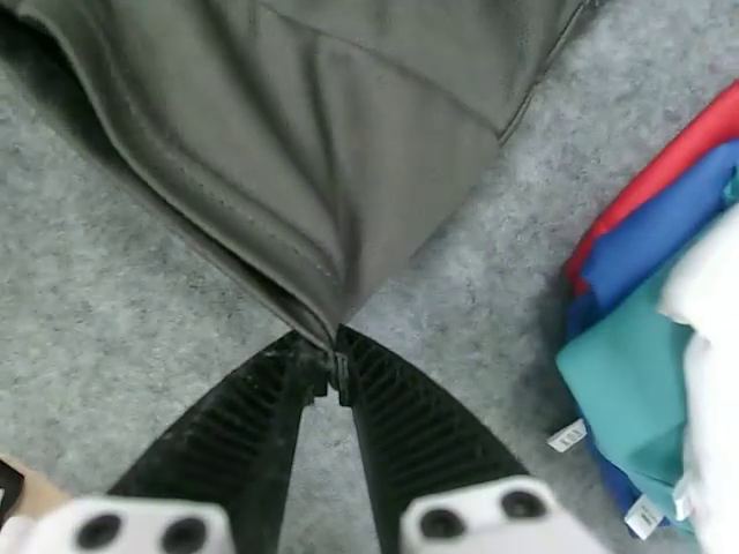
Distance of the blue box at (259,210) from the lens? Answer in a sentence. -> I don't see a blue box.
